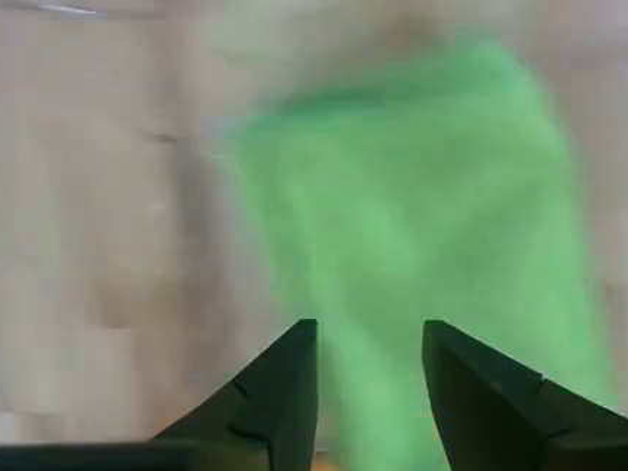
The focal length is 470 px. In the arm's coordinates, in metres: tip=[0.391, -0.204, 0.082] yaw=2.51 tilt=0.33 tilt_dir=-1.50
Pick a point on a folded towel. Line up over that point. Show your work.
Folded towel: pixel (427, 203)
Going straight down, the gripper lands at: (402, 294)
Error right in the picture ~ 0.007 m
Error up in the picture ~ 0.033 m
Picture right, in the arm's axes = (cos(yaw), sin(yaw)) = (cos(2.51), sin(2.51)) = (-0.807, 0.590)
Picture up, in the arm's axes = (-sin(yaw), cos(yaw)) = (-0.590, -0.807)
Move = error right * picture right + error up * picture up = 0.007 * (-0.807, 0.590) + 0.033 * (-0.590, -0.807) = (-0.025, -0.023) m
New position = tip + move = (0.391, -0.204) + (-0.025, -0.023) = (0.366, -0.227) m
Length of the move = sqrt((-0.025)**2 + (-0.023)**2) = 0.034 m
Lined up to begin with (within 0.02 m)? 0.034 >= 0.02, so no
